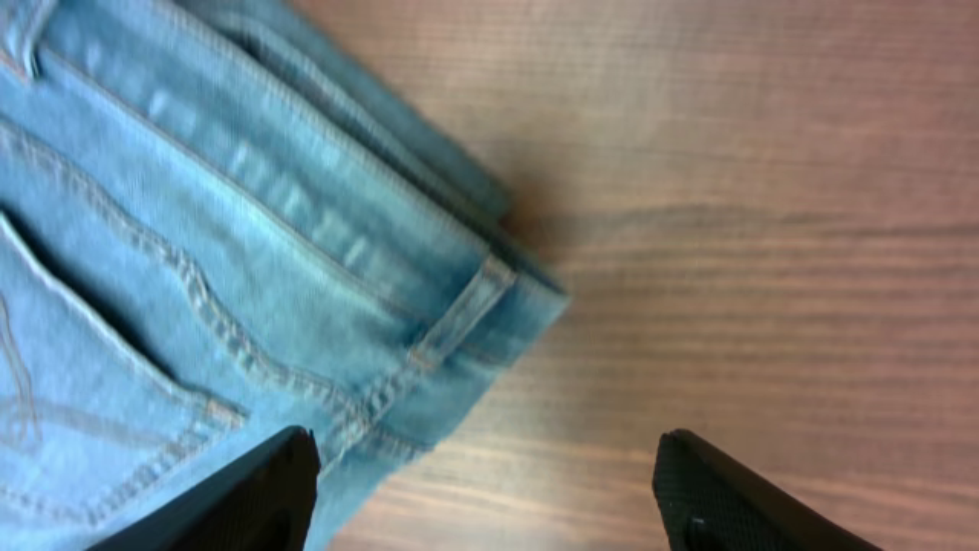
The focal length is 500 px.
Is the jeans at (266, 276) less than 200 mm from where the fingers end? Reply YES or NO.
YES.

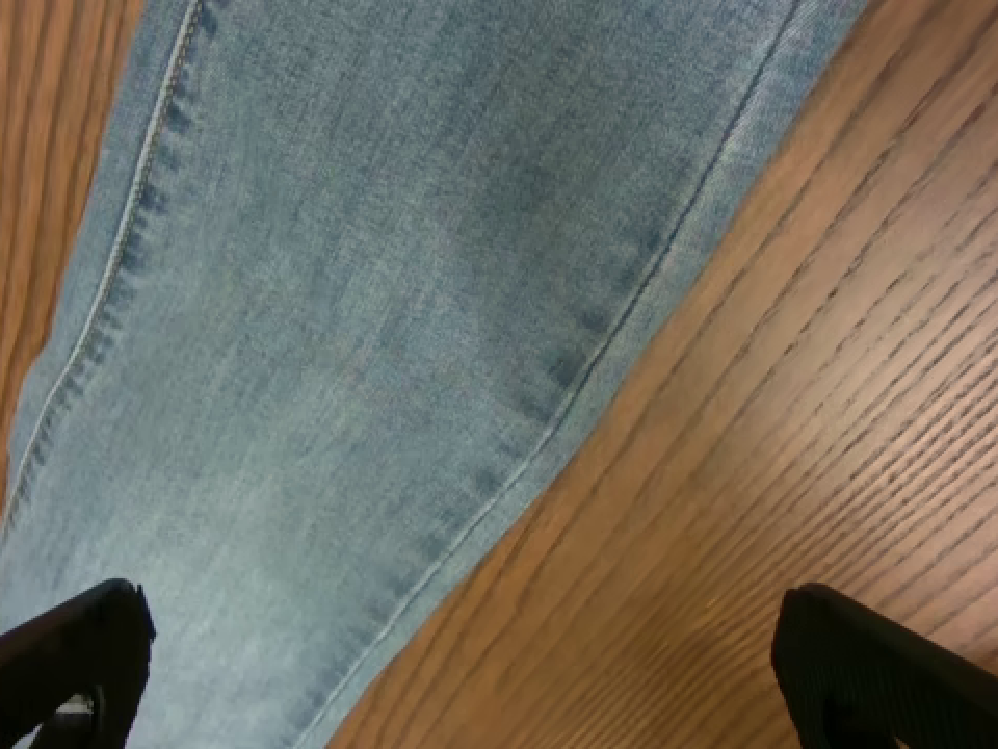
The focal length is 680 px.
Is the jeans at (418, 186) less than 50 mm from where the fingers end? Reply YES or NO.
NO.

